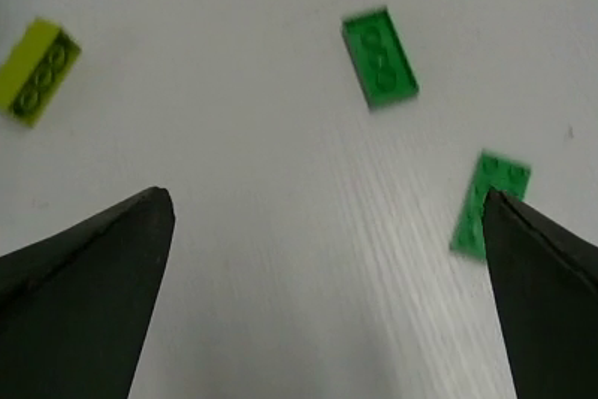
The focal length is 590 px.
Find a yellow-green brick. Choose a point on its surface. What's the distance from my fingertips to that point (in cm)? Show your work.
Where the fingertips would meet: pixel (326, 204), depth ≈ 14.9 cm
Yellow-green brick: pixel (24, 85), depth ≈ 36.5 cm
Ahead = object depth − fingertip depth = 36.5 − 14.9 = 21.6 cm
Right of the fingertips ≈ -19.9 cm
Down from the fingertips ≈ -5.0 cm
Total distance = √(ahead² + right² + down²) = √(21.6² + (-19.9)² + (-5.0)²) = 29.8 cm
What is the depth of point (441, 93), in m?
0.378
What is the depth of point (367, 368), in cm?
32.3
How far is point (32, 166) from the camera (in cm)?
36.9
